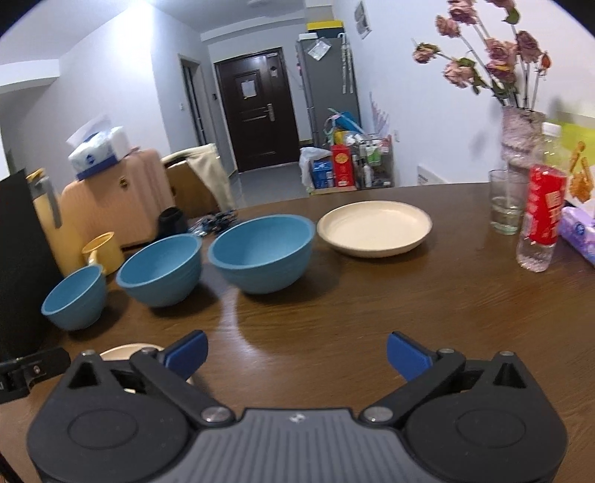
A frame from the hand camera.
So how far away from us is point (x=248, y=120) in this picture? 435.1 cm
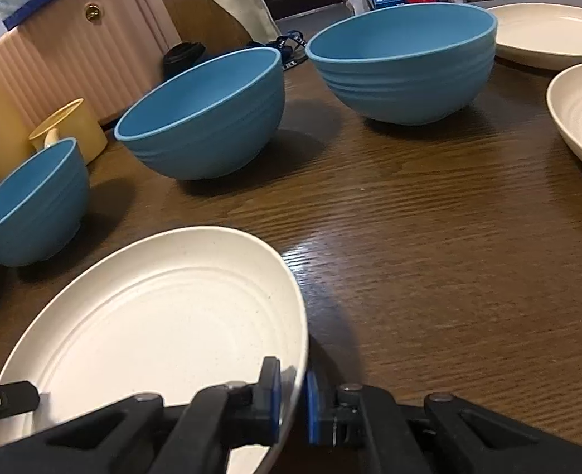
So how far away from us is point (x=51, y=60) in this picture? 51.3 cm
